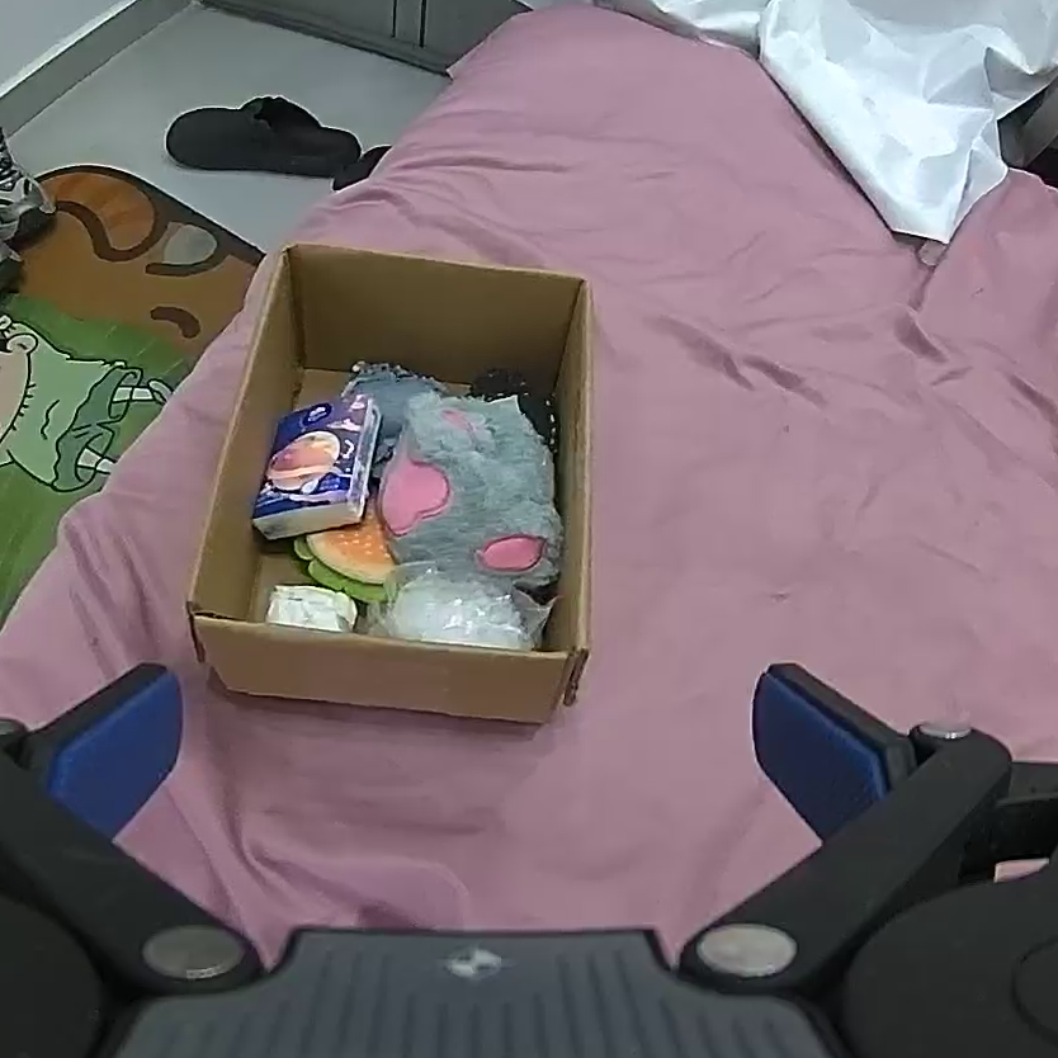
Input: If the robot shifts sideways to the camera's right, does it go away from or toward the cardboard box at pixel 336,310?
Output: Away from
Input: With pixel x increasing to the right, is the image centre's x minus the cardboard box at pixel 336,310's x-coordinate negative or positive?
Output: Positive
